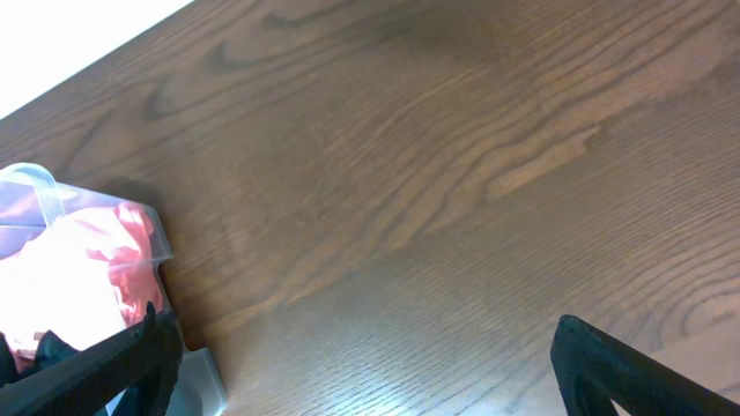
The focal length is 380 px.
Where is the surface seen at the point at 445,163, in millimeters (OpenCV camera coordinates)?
(76, -41, 362)

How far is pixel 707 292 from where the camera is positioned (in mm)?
320

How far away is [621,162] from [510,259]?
0.133 meters

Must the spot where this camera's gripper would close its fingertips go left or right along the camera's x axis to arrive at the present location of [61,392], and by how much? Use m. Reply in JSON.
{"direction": "left", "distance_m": 0.048}

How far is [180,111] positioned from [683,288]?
0.520m

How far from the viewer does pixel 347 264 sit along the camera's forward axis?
0.370 metres

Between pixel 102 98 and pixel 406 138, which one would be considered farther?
pixel 102 98

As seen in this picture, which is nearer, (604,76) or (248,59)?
(604,76)

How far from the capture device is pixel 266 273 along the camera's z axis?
38.3cm

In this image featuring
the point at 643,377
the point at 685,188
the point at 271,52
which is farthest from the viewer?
the point at 271,52

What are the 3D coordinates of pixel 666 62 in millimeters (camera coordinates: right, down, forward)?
(273, -131, 339)

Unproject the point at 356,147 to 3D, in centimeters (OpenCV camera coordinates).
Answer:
(-1.0, -5.9, 37.7)

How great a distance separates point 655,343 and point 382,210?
0.266 meters

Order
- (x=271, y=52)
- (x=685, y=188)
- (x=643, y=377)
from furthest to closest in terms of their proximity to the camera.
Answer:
(x=271, y=52)
(x=685, y=188)
(x=643, y=377)

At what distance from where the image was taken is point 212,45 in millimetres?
412

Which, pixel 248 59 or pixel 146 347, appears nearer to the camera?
pixel 146 347

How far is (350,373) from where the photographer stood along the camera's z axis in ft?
1.186

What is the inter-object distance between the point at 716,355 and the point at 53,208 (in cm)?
59.0

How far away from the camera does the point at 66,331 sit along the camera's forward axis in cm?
34.7

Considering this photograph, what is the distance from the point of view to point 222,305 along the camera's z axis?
38.7 cm

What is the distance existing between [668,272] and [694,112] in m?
0.144

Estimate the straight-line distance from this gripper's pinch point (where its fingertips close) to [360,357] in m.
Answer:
0.289

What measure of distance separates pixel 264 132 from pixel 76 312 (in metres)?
0.244

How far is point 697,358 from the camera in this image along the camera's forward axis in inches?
12.50

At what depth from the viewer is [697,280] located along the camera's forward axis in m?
0.322

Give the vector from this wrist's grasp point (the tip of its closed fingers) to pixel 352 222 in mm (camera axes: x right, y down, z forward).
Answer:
(-14, -19, 278)

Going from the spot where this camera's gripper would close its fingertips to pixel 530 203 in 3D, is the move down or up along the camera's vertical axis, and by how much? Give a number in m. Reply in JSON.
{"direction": "up", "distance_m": 0.037}
